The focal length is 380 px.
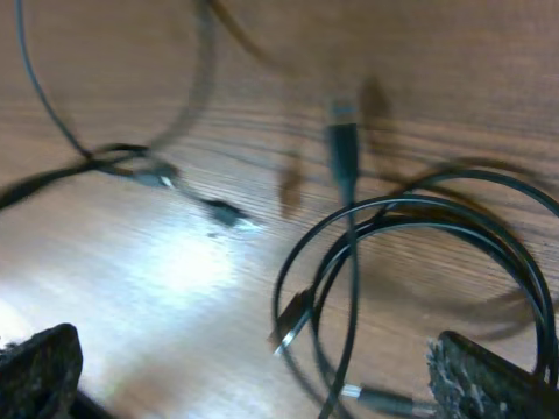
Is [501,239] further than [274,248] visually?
No

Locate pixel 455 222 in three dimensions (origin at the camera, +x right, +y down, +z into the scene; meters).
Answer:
(0.077, 0.006, 0.168)

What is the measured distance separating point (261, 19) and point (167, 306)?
221 mm

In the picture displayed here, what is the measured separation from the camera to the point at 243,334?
260 millimetres

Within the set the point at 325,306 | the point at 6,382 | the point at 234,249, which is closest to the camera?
the point at 6,382

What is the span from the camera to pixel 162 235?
27.9cm

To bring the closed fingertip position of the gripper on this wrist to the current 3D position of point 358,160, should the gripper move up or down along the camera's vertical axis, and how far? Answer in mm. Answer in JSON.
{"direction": "up", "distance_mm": 58}

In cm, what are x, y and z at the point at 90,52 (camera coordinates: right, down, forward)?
(-13.9, -11.5, 26.9)

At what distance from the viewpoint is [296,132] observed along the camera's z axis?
19.9cm

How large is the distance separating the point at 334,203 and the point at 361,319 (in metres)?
0.07

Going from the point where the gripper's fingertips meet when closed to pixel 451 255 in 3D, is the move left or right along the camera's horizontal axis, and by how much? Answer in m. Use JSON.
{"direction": "right", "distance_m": 0.082}

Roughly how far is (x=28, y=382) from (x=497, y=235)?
0.17 metres

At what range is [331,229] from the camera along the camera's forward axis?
20.3 centimetres

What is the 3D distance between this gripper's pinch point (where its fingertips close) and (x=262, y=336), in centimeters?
16.4

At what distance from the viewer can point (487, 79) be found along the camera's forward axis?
5.89 inches

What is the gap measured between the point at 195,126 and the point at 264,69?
0.06 m

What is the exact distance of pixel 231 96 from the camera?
8.43 inches

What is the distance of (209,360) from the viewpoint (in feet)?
0.95

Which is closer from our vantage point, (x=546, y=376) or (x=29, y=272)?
(x=546, y=376)

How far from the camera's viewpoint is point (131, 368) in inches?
14.03

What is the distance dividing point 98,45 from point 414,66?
0.22 m

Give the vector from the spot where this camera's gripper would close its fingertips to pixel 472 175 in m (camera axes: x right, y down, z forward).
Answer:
(0.085, -0.049, 0.066)

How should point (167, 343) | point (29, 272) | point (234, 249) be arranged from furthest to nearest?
point (29, 272) > point (167, 343) > point (234, 249)

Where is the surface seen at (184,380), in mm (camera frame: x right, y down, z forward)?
(-80, 143, 313)

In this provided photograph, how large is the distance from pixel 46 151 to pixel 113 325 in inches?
6.89

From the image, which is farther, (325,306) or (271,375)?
(271,375)

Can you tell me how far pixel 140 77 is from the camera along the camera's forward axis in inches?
9.77
